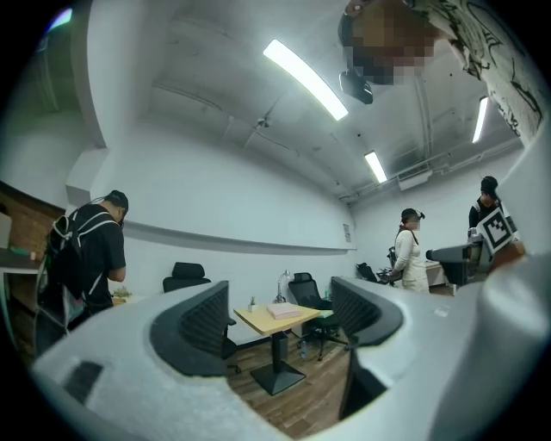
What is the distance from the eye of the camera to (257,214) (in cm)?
185.7

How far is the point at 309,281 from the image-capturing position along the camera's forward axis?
6.684ft

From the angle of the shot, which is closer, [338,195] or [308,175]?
[308,175]

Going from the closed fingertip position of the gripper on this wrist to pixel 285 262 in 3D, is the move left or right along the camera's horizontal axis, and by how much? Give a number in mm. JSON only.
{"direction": "right", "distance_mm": 104}

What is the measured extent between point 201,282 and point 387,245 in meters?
4.498

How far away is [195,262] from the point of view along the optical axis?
129.7 cm

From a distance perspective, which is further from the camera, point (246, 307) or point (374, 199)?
point (374, 199)

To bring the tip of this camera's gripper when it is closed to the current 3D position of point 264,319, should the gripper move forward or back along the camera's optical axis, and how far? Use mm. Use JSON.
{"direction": "forward", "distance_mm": 760}

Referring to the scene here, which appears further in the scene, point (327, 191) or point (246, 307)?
point (327, 191)

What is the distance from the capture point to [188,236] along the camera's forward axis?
1.328m

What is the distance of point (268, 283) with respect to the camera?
179.3cm

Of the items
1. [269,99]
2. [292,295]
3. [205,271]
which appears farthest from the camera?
[292,295]

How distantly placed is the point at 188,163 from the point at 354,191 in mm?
3774

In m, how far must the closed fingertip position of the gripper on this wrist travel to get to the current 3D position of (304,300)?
2.022

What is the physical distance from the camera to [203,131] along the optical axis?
162.7 centimetres

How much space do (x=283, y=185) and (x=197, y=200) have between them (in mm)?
1518

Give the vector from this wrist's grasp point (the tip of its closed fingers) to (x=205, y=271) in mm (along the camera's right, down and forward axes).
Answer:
(-862, 567, 1227)

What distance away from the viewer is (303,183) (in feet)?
9.375

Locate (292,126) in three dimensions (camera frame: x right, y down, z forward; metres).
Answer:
(0.230, -1.571, 1.930)

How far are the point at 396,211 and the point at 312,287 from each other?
135.40 inches

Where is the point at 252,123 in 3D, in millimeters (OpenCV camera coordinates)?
(-388, -1420, 1670)

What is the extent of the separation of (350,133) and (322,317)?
3.034 metres

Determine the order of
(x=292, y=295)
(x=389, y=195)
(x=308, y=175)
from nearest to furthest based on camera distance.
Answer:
1. (x=292, y=295)
2. (x=308, y=175)
3. (x=389, y=195)

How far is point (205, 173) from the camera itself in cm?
151.2

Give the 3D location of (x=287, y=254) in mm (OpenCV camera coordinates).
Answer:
(160, 619, 2188)

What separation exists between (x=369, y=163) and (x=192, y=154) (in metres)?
2.918

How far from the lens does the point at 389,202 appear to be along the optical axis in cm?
329.7
